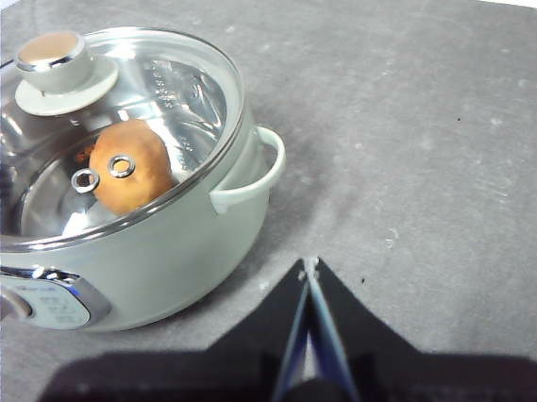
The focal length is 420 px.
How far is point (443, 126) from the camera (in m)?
0.485
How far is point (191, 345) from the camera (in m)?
0.343
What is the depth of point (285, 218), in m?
0.418
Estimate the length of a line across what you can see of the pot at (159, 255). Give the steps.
True size ~ 25.7 cm
Edges: (142, 27), (142, 325)
Size in pixels = 325 - 27 = 298 px
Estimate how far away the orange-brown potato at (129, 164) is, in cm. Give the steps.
True size ~ 5.7 cm
Edges: (99, 180), (164, 146)
Size in pixels = sqrt((164 - 99)**2 + (180 - 146)**2) = 73 px
Depth = focal length * true size / size in pixels = 420 * 5.7 / 73 = 32.8 cm
